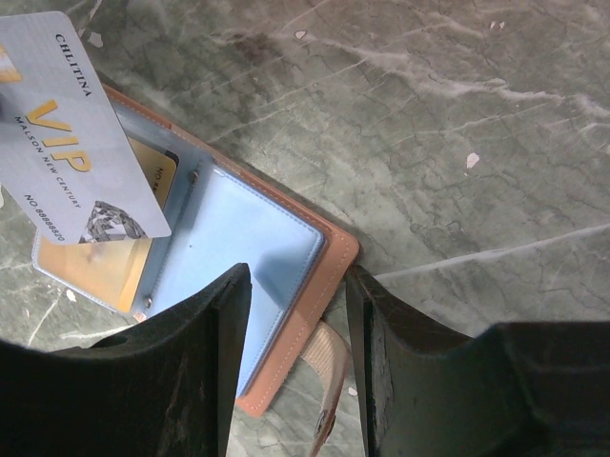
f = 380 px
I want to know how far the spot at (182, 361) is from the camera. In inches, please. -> About 3.0in from the camera.
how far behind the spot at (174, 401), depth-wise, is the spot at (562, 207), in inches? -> 2.0in more distance.
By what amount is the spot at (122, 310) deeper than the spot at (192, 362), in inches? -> The spot at (122, 310) is 4.1in farther back.
